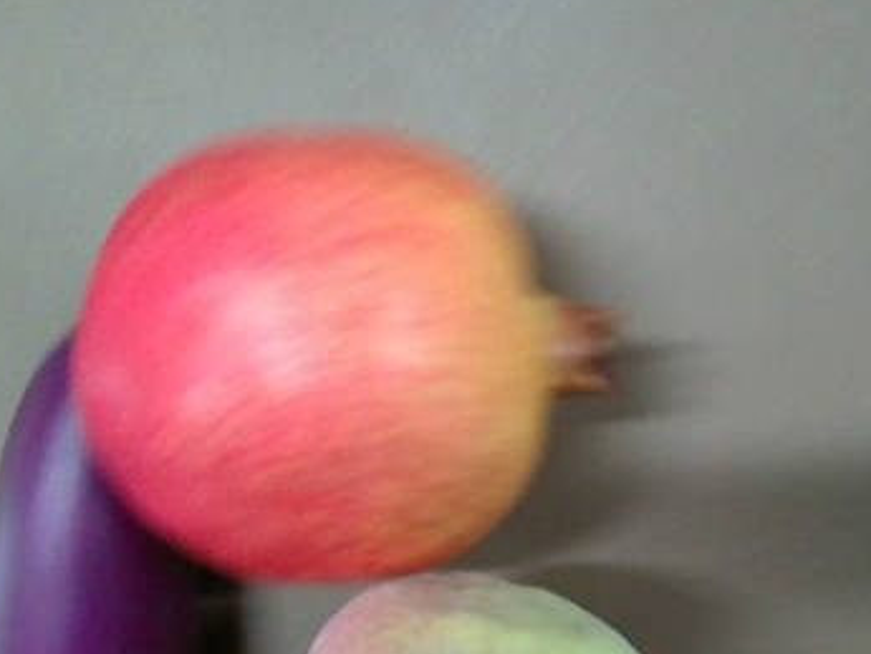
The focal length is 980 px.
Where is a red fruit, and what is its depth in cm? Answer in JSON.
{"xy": [324, 354], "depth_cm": 13.9}
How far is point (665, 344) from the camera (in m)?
0.200
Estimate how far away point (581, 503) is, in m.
0.205
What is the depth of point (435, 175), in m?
0.155
